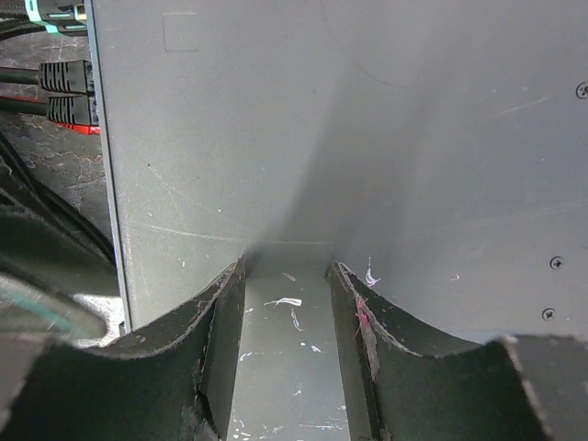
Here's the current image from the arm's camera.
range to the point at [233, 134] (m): 0.143
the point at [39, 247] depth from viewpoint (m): 0.174
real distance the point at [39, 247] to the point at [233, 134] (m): 0.115
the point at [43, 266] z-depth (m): 0.175
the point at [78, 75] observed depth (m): 0.152
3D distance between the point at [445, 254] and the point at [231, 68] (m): 0.115
